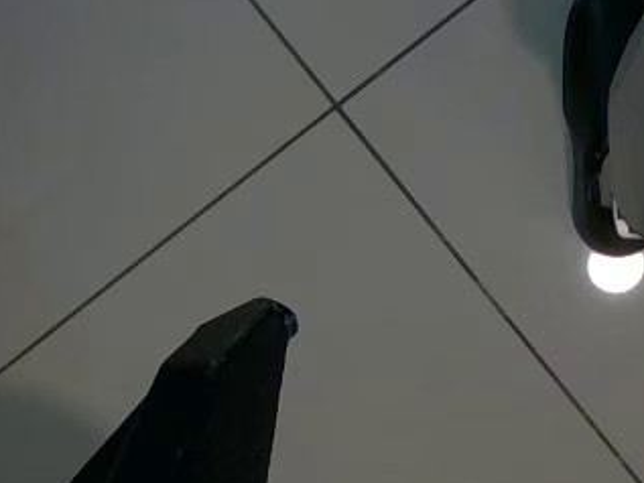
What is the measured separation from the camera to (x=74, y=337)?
0.720 meters

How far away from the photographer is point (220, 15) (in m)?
0.591

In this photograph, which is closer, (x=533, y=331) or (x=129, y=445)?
(x=129, y=445)

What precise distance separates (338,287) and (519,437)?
0.194 m

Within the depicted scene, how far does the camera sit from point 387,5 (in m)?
0.567

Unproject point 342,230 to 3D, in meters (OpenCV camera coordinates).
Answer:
(0.017, -0.008, 0.637)

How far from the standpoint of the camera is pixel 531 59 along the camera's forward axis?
0.564 meters

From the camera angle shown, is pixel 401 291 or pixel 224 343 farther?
pixel 401 291

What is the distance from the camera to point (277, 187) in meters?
0.636

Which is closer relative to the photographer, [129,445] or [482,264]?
[129,445]

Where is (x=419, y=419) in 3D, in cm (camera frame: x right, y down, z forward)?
(8.0, 14.5, 67.9)

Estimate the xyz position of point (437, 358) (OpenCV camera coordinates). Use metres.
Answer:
(0.092, 0.093, 0.657)

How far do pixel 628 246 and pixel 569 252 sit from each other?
0.145ft

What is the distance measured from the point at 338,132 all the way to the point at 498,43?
5.20 inches

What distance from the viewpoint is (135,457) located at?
0.261 feet

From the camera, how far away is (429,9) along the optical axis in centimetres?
56.3

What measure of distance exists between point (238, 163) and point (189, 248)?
86mm

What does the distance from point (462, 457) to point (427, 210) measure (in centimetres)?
21.7

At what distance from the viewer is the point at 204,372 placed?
88 mm

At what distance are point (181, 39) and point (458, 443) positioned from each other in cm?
38.1

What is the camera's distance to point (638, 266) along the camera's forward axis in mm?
611
